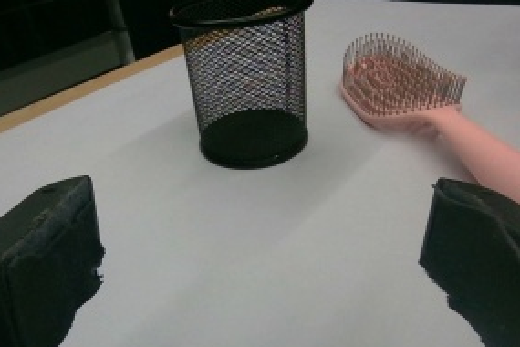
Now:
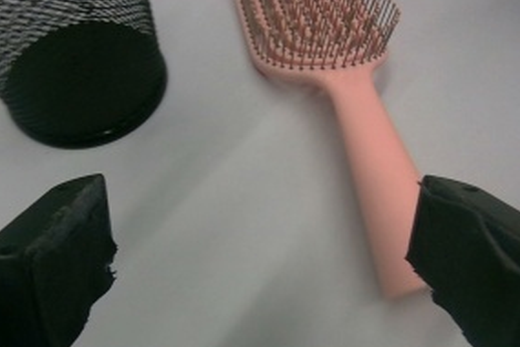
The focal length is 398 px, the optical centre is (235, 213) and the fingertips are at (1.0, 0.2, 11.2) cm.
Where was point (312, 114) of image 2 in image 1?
[417, 144]
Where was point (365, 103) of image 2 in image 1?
[461, 121]
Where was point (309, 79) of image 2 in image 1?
[410, 117]
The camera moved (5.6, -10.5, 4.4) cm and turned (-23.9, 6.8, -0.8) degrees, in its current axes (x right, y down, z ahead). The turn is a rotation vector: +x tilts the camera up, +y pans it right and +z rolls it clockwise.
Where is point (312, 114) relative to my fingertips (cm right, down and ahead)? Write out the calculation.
Match in image 1: (417, 144)
Lens distortion: small
Without the rotation = (417, 144) rotated by (23.9, -6.8, 0.8) degrees = (391, -41)
Parallax in y = -41 - 114 = -155 px
Pixels from centre = -41 - 213 = -254 px
Depth = (focal length · move down - pixels from centre · move ahead) / parallax = (398 · (-10.5) - (-254) · 4.4) / (-155) = (-4179 - (-1117.6)) / (-155) = -3061.4 / (-155) = 19.8 cm
Right of the camera = (x - centre x) · depth / focal length = (312 - 235) · 19.8 / 398 = 3.8 cm
Down from the camera = (y - centre y) · depth / focal length = (114 - 213) · 19.8 / 398 = -4.9 cm
Offset = (right, down, depth) - fingertips = (3.8, -4.9, 19.8) - (1.0, 0.2, 11.2) = (2.8, -5.1, 8.6) cm
If I closed now, would that point be between the fingertips? no
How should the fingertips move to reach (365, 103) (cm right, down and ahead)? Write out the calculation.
Match in image 1: (461, 121)
Lens distortion: small
Without the rotation = (461, 121) rotated by (23.9, -6.8, 0.8) degrees = (443, -68)
Parallax in y = -68 - 103 = -171 px
Pixels from centre = -68 - 213 = -281 px
Depth = (focal length · move down - pixels from centre · move ahead) / parallax = (398 · (-10.5) - (-281) · 4.4) / (-171) = (-4179 - (-1236.4)) / (-171) = -2942.6 / (-171) = 17.2 cm
Right of the camera = (x - centre x) · depth / focal length = (365 - 235) · 17.2 / 398 = 5.6 cm
Down from the camera = (y - centre y) · depth / focal length = (103 - 213) · 17.2 / 398 = -4.8 cm
Offset = (right, down, depth) - fingertips = (5.6, -4.8, 17.2) - (1.0, 0.2, 11.2) = (4.6, -5.0, 6.0) cm
If I closed now, would that point be between the fingertips? no
